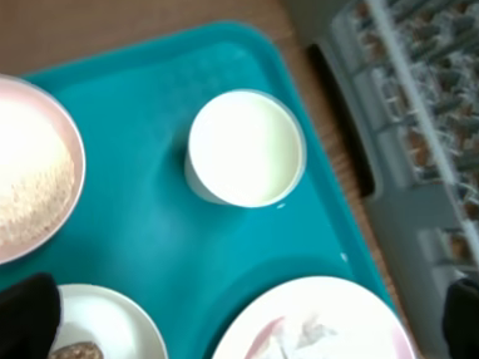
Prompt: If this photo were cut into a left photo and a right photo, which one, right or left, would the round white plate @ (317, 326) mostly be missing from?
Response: left

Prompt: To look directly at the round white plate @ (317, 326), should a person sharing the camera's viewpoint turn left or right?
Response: right

